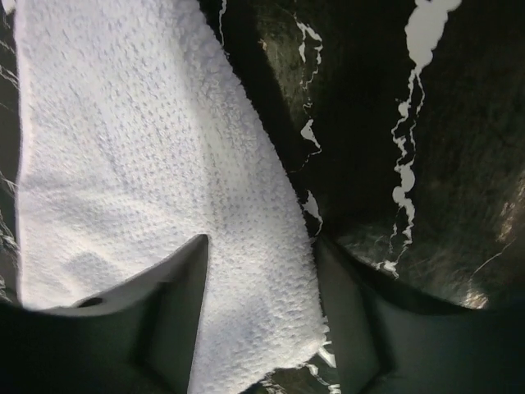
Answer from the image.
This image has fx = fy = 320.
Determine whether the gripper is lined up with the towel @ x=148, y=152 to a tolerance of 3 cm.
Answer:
no
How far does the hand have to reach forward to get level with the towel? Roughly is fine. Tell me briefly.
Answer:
About 3 cm, forward only.
